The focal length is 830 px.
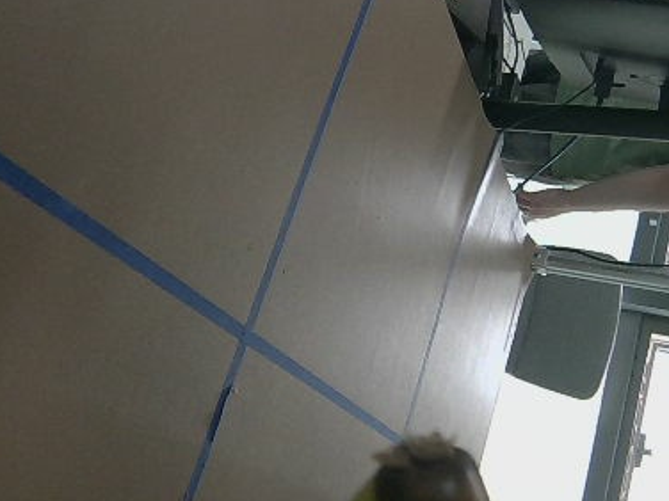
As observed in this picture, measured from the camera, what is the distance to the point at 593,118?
1.105m

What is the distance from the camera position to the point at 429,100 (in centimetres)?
81.4

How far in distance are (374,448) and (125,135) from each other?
0.507 m

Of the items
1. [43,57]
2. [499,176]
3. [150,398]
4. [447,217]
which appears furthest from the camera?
[499,176]

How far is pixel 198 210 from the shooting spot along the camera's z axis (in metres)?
0.500

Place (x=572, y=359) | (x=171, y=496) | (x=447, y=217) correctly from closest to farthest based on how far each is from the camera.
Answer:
1. (x=171, y=496)
2. (x=447, y=217)
3. (x=572, y=359)

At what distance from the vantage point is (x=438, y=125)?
84.6 centimetres

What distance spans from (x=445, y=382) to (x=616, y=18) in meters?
0.470

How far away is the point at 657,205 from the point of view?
157.8 centimetres

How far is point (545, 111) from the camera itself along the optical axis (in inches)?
44.42

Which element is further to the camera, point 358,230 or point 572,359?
point 572,359

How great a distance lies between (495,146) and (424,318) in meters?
0.265

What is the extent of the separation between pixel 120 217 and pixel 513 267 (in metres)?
0.880

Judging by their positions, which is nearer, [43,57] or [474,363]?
[43,57]

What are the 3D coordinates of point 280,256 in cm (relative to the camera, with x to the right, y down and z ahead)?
(-3.9, 0.4, 60.0)

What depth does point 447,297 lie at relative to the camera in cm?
97.0

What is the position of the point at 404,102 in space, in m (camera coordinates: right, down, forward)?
(0.065, -0.137, 0.760)

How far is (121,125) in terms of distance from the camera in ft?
1.398

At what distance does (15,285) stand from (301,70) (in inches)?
10.86

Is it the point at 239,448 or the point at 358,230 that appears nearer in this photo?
the point at 239,448

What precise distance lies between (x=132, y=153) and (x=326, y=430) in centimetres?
36.9

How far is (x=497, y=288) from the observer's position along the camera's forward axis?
116.4cm

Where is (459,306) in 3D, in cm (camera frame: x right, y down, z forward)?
(15.5, 6.9, 102.0)
